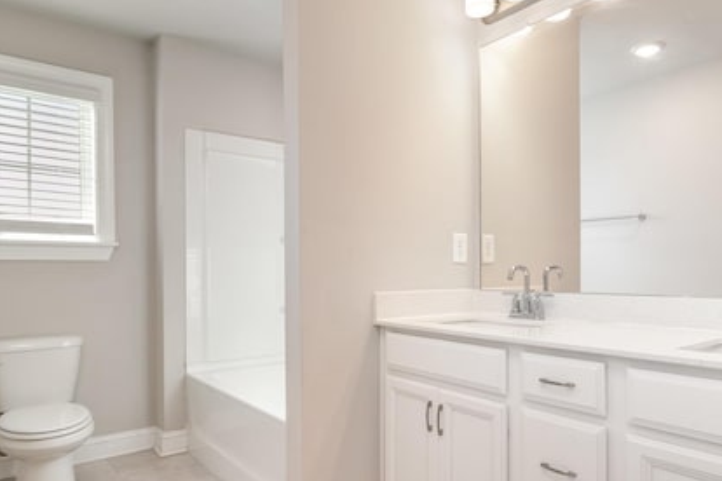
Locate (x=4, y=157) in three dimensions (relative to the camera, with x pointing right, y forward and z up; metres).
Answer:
(-1.83, 2.80, 0.41)

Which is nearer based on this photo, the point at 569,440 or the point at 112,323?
the point at 569,440

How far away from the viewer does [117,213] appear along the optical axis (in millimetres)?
3085

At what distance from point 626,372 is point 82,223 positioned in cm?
287

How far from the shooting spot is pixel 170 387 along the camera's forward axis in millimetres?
3006

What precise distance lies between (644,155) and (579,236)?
35 cm

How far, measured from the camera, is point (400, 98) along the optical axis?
2021 mm

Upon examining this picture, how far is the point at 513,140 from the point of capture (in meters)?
2.19

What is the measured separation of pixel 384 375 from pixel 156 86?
2301 mm

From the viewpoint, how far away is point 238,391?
107 inches

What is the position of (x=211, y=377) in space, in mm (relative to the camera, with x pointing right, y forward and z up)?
(-856, 2970, -799)

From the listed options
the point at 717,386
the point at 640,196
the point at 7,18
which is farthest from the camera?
the point at 7,18

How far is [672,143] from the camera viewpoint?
168 cm

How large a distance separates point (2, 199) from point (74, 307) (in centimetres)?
65

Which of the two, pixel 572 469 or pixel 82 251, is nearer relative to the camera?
pixel 572 469

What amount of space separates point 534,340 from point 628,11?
4.08ft

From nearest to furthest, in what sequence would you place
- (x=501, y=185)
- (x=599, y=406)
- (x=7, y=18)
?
1. (x=599, y=406)
2. (x=501, y=185)
3. (x=7, y=18)

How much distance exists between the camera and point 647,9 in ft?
5.78

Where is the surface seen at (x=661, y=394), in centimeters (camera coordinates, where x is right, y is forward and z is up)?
(66, 107, -34)

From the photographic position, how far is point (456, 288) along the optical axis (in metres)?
2.15

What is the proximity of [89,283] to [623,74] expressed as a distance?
282cm

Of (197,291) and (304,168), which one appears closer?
(304,168)

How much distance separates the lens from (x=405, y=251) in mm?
2001
